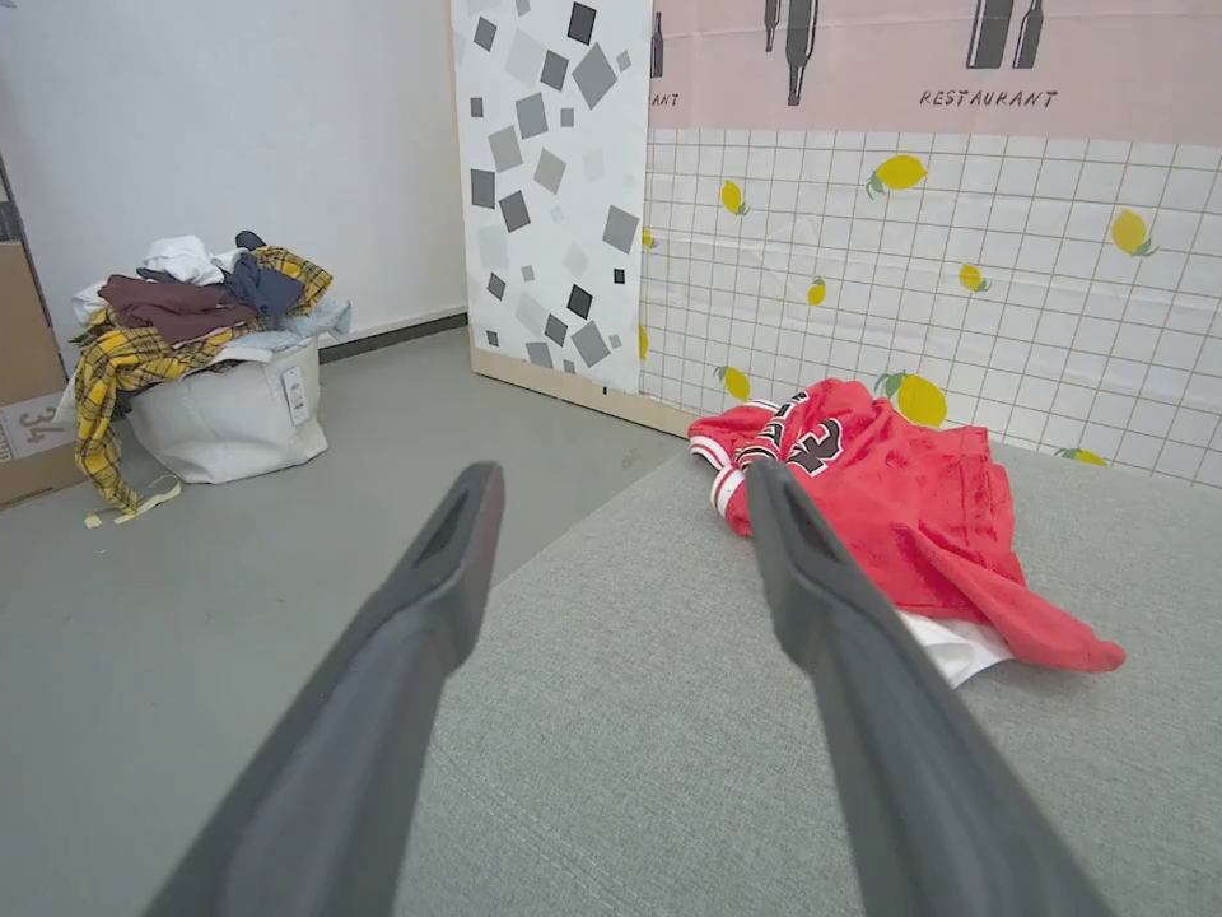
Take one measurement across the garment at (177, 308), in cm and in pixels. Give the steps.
Physical size ≈ 10.8 cm
Opposite edges: (174, 345), (180, 283)
Size in pixels = sqrt((180 - 174)^2 + (345 - 283)^2) = 62 px
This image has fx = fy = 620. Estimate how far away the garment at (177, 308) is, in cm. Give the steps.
Distance from the camera = focal length * physical size / size in pixels = 620 * 10.8 / 62 = 108.0 cm
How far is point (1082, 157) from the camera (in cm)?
79.9
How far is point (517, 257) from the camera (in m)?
1.470
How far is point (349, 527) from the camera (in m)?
1.088
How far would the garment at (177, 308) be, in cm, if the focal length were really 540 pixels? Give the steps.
Distance from the camera = focal length * physical size / size in pixels = 540 * 10.8 / 62 = 94.1 cm
